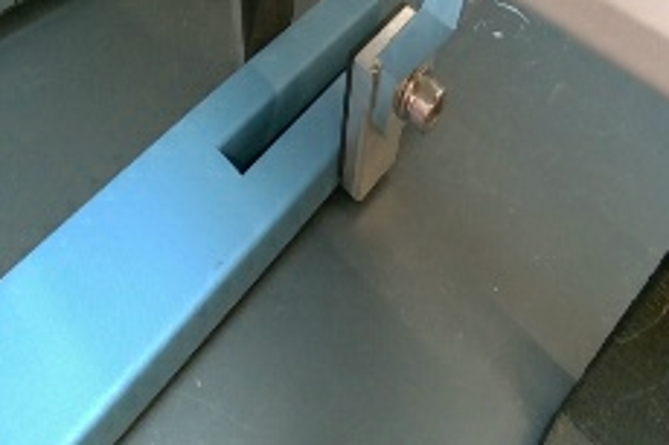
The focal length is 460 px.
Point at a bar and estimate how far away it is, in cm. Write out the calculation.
Pixel: (167, 277)
Edges: (111, 185), (240, 298)
Size in the image = √((240 - 111)² + (298 - 185)²) = 171 px
True size ≈ 4.4 cm
Depth = focal length · true size / size in the image = 460 · 4.4 / 171 = 11.8 cm
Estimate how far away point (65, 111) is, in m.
0.162
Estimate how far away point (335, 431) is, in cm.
11.0
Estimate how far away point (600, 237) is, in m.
0.135
